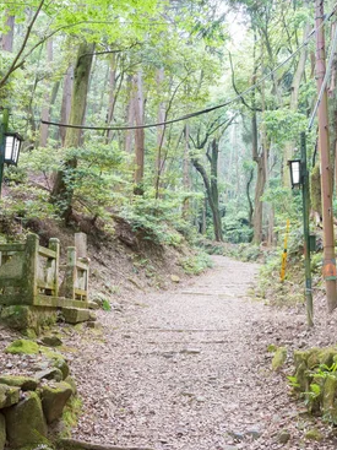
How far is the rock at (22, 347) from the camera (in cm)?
492.4
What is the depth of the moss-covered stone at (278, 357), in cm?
590.2
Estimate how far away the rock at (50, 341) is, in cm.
632.4
